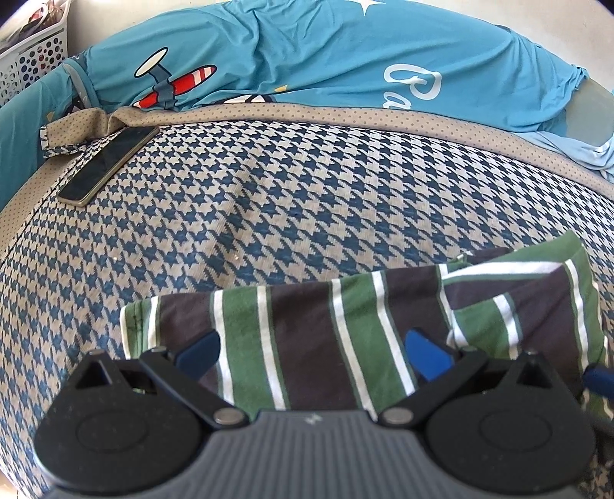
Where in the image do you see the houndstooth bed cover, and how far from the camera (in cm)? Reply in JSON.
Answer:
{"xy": [269, 200], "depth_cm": 25.0}

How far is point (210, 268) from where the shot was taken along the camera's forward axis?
0.202m

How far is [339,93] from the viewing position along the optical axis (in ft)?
1.048

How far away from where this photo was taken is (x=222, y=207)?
235 millimetres

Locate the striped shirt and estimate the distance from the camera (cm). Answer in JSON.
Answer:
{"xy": [307, 338], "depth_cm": 17.3}

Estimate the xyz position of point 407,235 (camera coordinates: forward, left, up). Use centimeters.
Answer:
(22.6, -7.8, 2.4)

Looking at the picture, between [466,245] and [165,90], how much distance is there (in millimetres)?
458

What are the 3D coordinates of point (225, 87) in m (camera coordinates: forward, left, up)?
(0.336, 0.124, 0.251)

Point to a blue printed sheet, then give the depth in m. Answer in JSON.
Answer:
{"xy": [326, 65], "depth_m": 0.305}

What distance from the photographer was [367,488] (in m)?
0.040

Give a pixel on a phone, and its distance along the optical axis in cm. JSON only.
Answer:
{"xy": [108, 165], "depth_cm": 27.7}

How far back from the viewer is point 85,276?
20.1 centimetres

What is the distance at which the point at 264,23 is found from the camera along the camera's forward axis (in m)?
0.271

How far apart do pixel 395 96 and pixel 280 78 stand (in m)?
0.153

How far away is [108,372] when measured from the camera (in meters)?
0.068

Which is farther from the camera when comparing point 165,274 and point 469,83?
point 469,83

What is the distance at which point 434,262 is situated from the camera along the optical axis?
21.2cm

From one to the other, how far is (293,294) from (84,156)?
415 millimetres

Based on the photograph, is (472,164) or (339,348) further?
(472,164)

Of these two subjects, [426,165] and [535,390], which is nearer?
[535,390]

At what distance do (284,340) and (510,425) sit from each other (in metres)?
0.140
